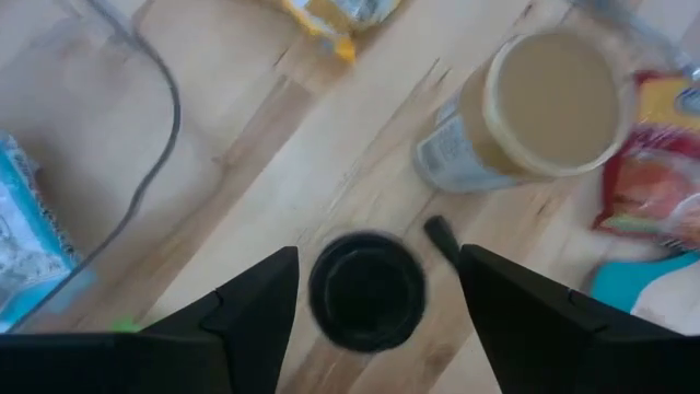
How much more distant than the tan lid at (547, 104) is the spot at (652, 316)?
[1] 29.9 inches
[2] 15.8 inches
[3] 4.4 inches
[4] 8.4 inches
Answer: 3
Between the black lid at (366, 290) and the spot at (28, 233), how much farther out is the latter?
[1] 3.5 inches
[2] 1.6 inches
[3] 0.4 inches
[4] 0.8 inches
Answer: 2
Depth to the spot at (48, 193), please.
[1] 8.6 inches
[2] 27.9 inches
[3] 15.5 inches
[4] 4.8 inches
Answer: 1
What distance is the spot at (137, 264) from the camera at?
[1] 8.7 inches
[2] 1.9 inches
[3] 5.2 inches
[4] 3.1 inches
Answer: 1
What's the distance to the spot at (592, 224) from the camera position?
[1] 5.4 inches
[2] 9.6 inches
Answer: 2
From the camera, how far is the spot at (653, 296)?
[1] 9.7 inches
[2] 17.4 inches
Answer: 1
